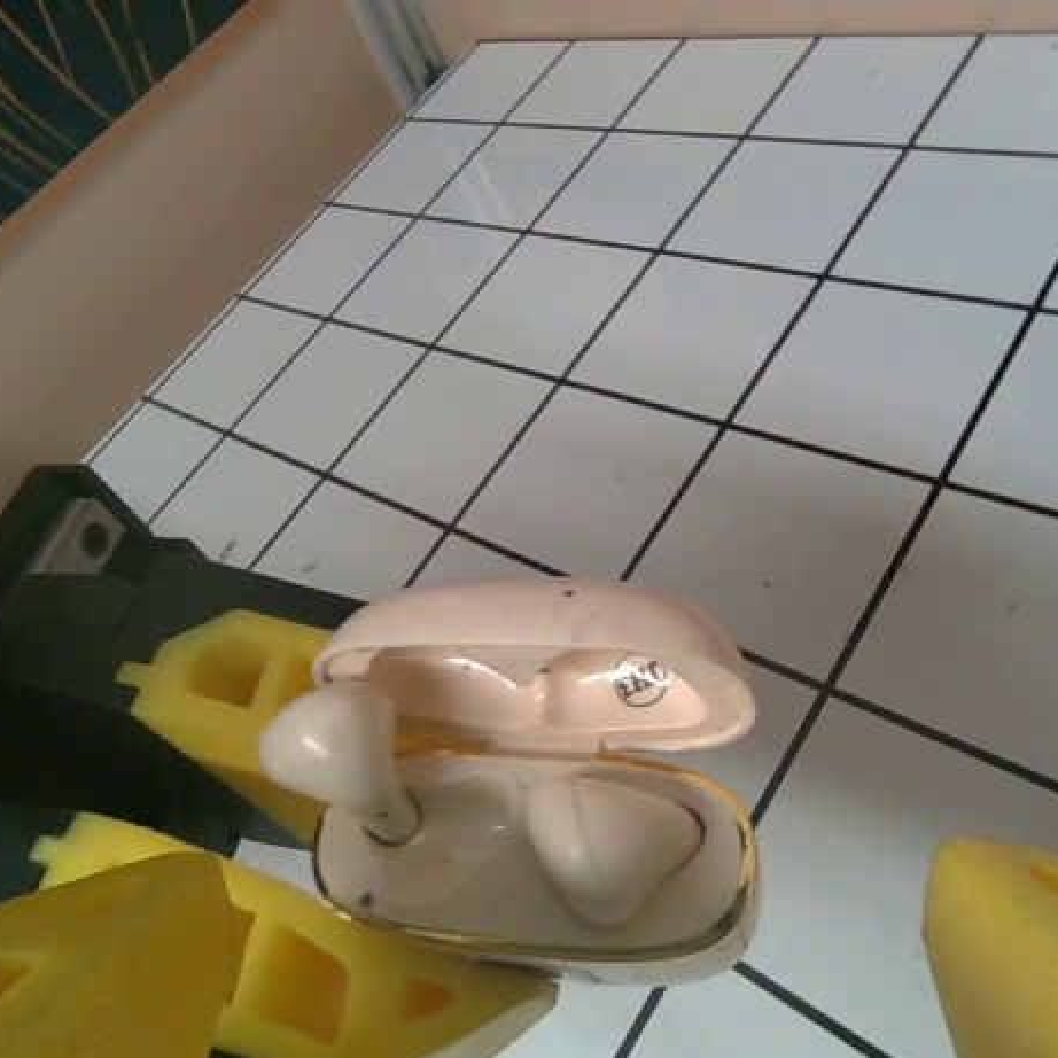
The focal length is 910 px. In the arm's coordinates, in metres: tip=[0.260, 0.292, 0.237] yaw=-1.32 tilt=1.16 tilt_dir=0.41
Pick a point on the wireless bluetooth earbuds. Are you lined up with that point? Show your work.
Wireless bluetooth earbuds: pixel (611, 845)
Where the gripper would land if lowered vertically: (587, 907)
Gap right in the image ~ 0.004 m
Gap up in the image ~ 0.006 m
Image right, in the arm's axes = (cos(yaw), sin(yaw)) = (cos(-1.32), sin(-1.32)) = (0.248, -0.969)
Image up, in the arm's axes = (-sin(yaw), cos(yaw)) = (0.969, 0.248)
Move = gap right * image right + gap up * image up = 0.004 * (0.248, -0.969) + 0.006 * (0.969, 0.248) = (0.007, -0.002) m
Target = tip + move = (0.260, 0.292) + (0.007, -0.002) = (0.267, 0.290) m
Distance to move = sqrt(0.007**2 + (-0.002)**2) = 0.007 m
Lined up (within 0.02 m)? 0.007 < 0.02, so yes
